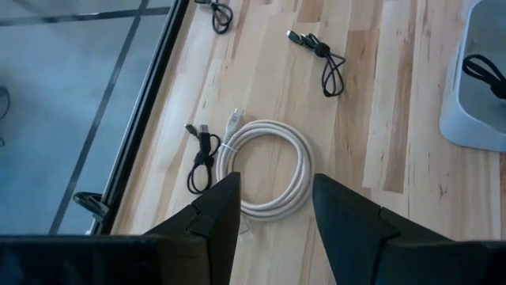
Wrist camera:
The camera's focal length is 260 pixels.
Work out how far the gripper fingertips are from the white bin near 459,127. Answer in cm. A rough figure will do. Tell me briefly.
The white bin near 459,127 lies roughly 25 cm from the fingertips.

